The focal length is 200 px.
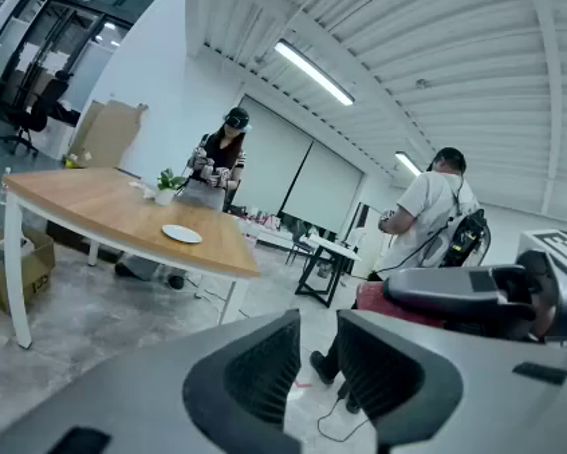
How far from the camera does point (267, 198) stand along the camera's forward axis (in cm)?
426.7

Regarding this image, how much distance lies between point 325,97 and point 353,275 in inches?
155.50

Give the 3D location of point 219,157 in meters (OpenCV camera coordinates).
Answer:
(-0.526, -0.548, 1.564)

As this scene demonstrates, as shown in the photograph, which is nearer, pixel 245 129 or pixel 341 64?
pixel 245 129

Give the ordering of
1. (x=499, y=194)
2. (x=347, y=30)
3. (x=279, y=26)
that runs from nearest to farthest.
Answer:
(x=347, y=30) → (x=279, y=26) → (x=499, y=194)

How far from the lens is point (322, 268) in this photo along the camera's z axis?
3.684 metres

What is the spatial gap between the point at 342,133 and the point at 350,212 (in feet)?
6.572

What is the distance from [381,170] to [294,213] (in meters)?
2.686

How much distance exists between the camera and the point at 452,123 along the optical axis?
6.310ft

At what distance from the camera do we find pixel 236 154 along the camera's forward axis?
5.268 ft

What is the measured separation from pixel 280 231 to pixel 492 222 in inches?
176.72

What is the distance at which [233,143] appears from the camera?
1583 millimetres

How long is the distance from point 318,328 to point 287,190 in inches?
118.74

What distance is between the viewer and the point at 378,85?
199.5 cm

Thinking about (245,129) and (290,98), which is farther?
(290,98)

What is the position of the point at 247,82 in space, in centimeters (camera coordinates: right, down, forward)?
(-74.7, -261.4, 321.2)

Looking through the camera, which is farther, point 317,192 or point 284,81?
point 317,192

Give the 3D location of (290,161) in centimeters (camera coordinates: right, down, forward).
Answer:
(12.0, -139.5, 417.6)

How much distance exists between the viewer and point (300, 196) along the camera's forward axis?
4461mm

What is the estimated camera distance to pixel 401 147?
3.259 metres

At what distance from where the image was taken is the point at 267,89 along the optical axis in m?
3.353

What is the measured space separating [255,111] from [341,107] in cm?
164.9

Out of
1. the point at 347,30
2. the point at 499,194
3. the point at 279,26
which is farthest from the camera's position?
the point at 499,194
